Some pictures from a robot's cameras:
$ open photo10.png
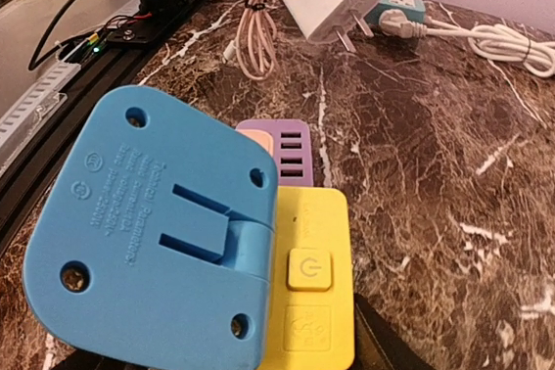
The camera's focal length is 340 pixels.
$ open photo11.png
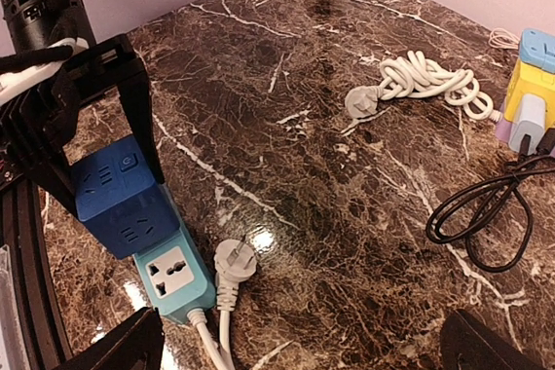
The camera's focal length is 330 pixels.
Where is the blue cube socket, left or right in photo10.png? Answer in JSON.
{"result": "left"}
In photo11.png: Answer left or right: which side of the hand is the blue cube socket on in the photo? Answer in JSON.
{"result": "left"}
